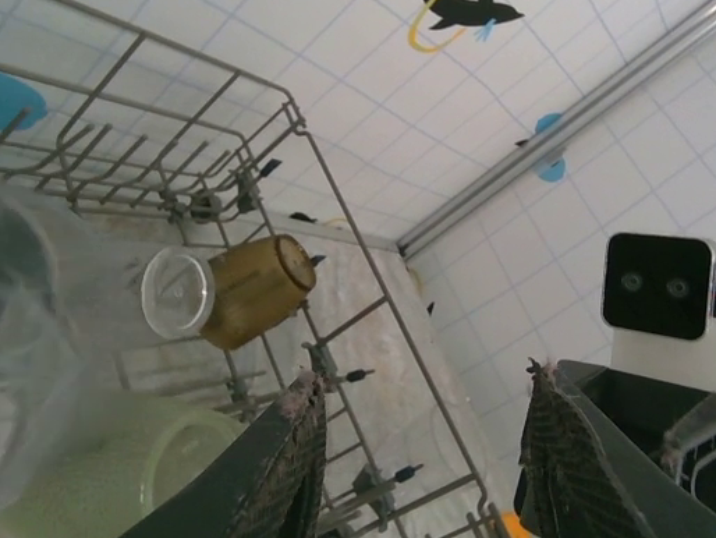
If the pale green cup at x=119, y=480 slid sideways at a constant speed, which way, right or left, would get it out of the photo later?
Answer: right
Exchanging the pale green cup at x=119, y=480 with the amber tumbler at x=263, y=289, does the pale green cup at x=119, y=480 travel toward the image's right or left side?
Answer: right
